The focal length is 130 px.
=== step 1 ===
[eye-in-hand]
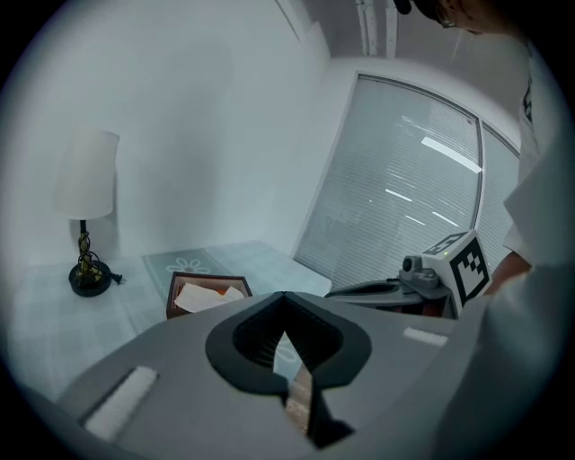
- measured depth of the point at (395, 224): 68.7 cm.
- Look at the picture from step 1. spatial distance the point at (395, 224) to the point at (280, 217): 74.5 cm.
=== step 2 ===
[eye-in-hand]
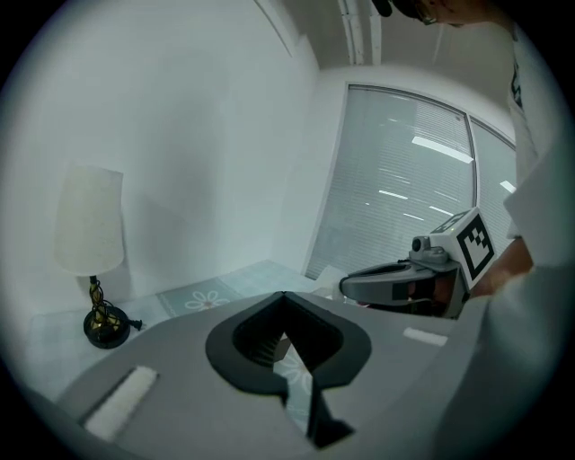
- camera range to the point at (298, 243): 92.8 cm.
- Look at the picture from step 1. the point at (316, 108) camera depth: 81.6 cm.
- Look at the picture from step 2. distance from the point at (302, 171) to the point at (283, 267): 70.2 cm.
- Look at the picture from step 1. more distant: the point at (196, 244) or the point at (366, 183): The point at (366, 183).
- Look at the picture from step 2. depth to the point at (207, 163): 40.8 cm.
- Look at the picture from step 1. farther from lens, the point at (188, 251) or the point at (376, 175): The point at (376, 175).
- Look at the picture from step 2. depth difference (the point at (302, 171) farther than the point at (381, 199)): 17.8 cm.
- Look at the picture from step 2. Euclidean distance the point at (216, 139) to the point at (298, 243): 74.9 cm.
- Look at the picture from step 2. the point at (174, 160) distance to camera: 30.8 cm.
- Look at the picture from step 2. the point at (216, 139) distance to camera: 40.5 cm.
